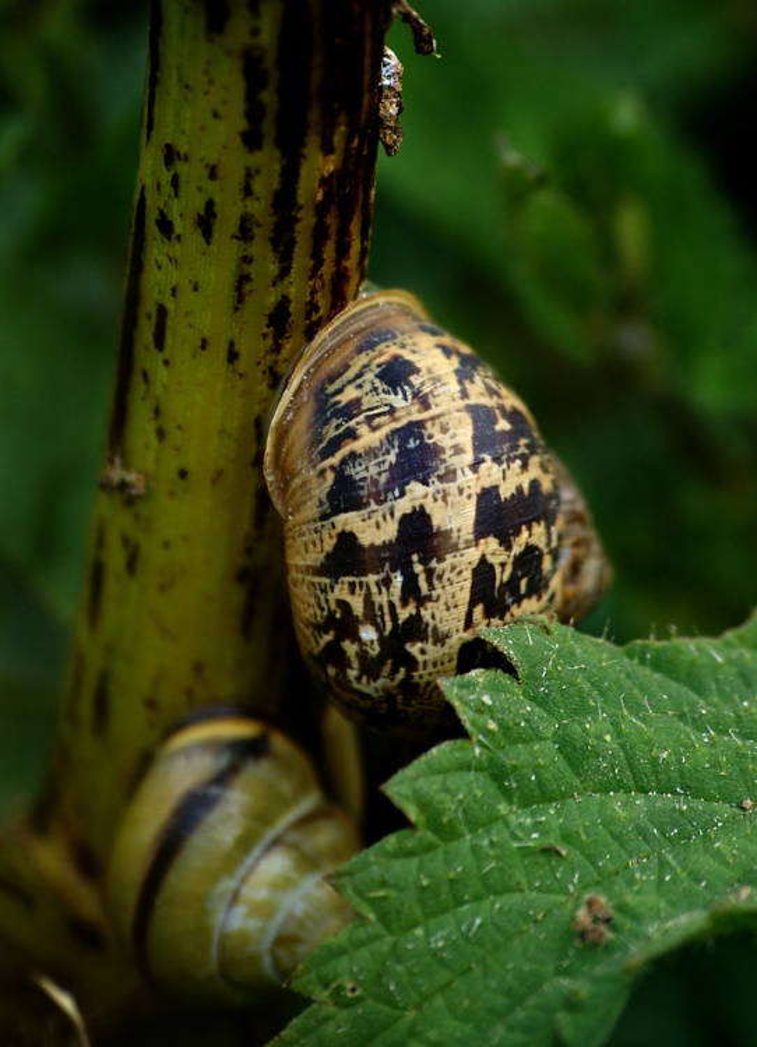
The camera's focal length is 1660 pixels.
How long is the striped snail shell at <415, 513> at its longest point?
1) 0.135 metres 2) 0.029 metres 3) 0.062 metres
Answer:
2) 0.029 metres
